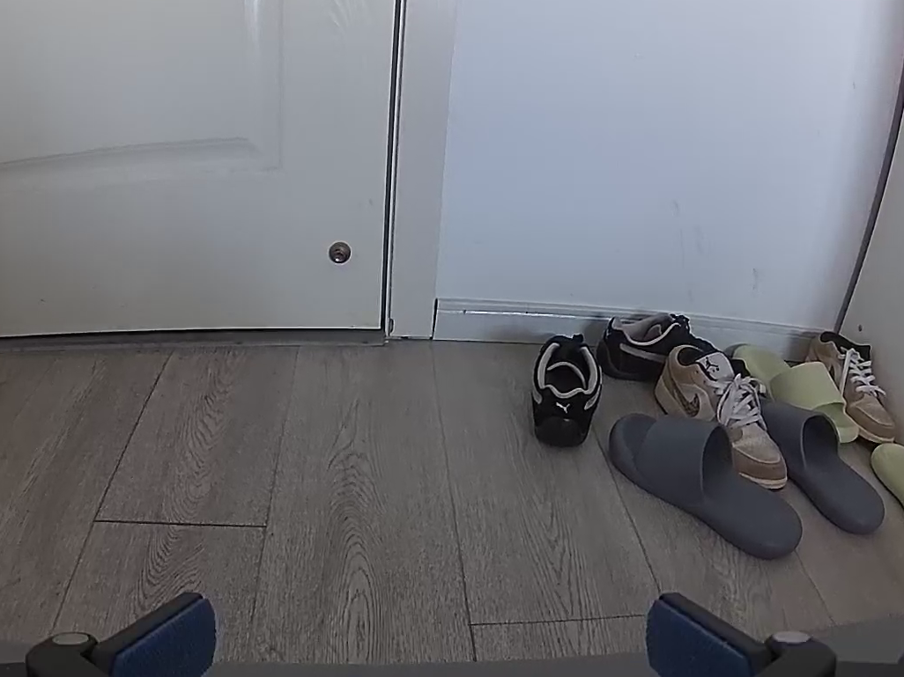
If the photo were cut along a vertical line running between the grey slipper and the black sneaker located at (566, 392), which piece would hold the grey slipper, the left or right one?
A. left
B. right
B.
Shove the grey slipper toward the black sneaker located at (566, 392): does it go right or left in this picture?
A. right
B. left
B.
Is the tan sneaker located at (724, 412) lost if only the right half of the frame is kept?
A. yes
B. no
B.
